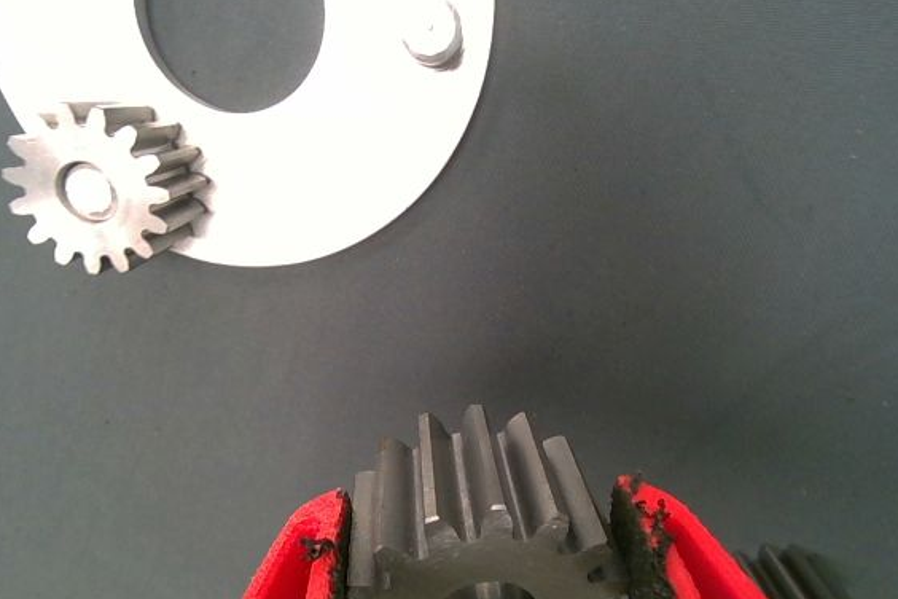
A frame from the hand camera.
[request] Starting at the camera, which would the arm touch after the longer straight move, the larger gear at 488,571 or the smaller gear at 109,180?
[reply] The smaller gear.
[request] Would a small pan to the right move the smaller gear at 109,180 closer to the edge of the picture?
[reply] Yes.
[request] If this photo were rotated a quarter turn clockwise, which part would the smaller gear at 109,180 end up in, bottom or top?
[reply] Top.
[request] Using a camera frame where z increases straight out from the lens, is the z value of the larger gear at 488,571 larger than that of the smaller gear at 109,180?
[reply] No.
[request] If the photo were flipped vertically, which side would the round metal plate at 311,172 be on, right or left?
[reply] Left.
